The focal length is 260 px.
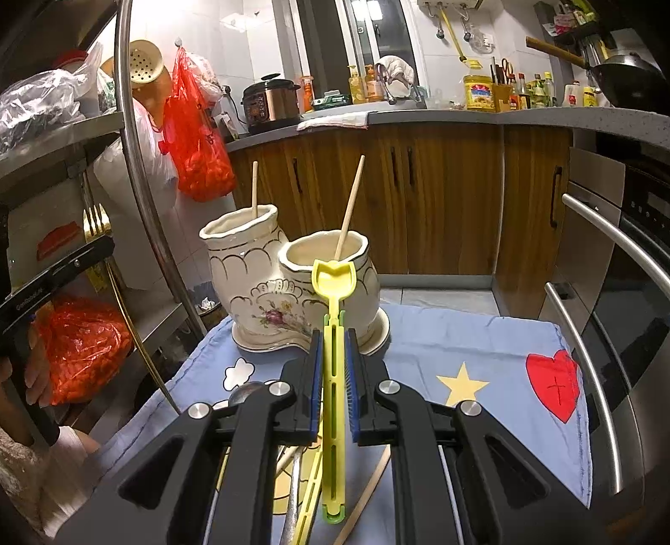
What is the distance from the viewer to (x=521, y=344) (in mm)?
226

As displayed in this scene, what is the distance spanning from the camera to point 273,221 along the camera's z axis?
237 mm

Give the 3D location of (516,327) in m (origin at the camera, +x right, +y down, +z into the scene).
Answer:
(0.217, 0.064, 0.251)

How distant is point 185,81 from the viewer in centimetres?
69.9

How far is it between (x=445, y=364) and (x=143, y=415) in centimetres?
33.8

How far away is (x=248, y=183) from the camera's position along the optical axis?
112.0 cm

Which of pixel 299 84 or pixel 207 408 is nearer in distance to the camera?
pixel 207 408

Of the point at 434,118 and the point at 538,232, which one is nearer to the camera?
the point at 538,232

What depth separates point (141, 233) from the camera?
2.274 feet

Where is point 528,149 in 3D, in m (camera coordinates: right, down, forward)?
(0.564, -0.360, 0.539)

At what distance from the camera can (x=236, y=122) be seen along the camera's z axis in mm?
1118

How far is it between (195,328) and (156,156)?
50.2cm

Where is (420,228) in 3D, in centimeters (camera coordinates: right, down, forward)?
(35.1, -18.0, 102.9)

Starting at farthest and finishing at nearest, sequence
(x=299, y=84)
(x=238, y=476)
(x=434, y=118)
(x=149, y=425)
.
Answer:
1. (x=299, y=84)
2. (x=434, y=118)
3. (x=149, y=425)
4. (x=238, y=476)

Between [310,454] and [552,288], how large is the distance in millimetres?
585

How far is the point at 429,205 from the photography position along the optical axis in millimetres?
966

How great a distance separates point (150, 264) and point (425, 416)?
3.136 ft

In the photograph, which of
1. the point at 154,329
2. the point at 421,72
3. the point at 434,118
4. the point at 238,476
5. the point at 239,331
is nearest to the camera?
the point at 238,476

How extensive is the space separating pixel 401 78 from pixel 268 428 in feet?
4.692

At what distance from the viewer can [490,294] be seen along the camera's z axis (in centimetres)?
106.9

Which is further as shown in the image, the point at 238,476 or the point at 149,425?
the point at 149,425

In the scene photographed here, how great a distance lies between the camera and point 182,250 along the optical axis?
89.5cm

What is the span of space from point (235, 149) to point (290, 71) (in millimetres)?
755
